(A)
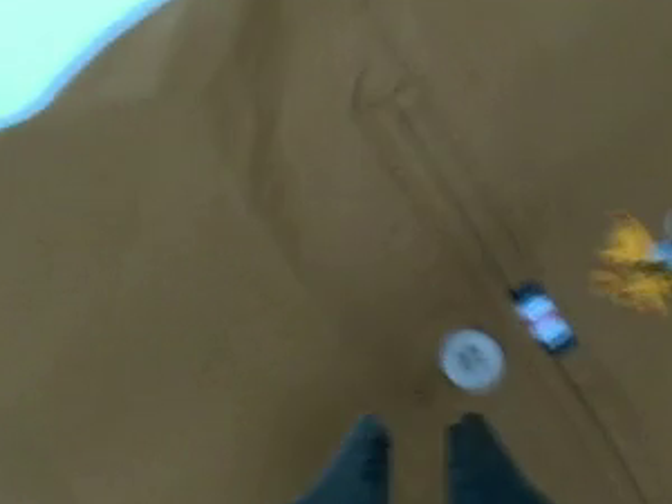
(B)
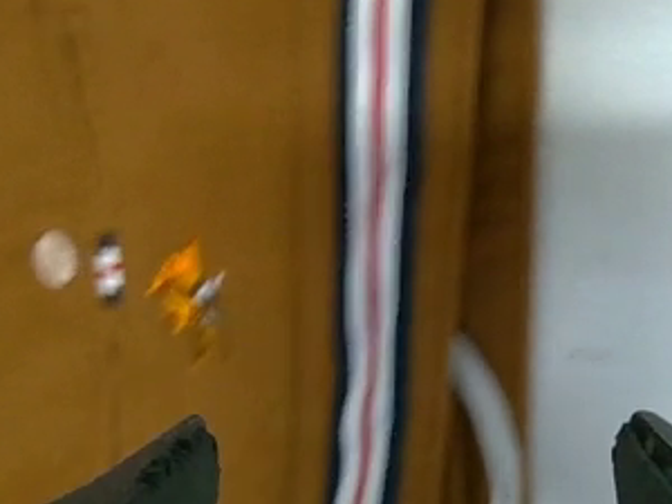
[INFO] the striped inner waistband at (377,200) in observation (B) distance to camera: 18 cm
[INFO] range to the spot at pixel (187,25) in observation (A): 23 cm
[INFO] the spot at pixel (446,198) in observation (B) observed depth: 17 cm
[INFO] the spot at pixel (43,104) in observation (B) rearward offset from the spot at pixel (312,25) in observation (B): 5 cm
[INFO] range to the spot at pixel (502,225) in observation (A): 22 cm
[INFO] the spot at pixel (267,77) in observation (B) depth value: 18 cm
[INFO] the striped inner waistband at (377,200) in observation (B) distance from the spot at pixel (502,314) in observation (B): 4 cm
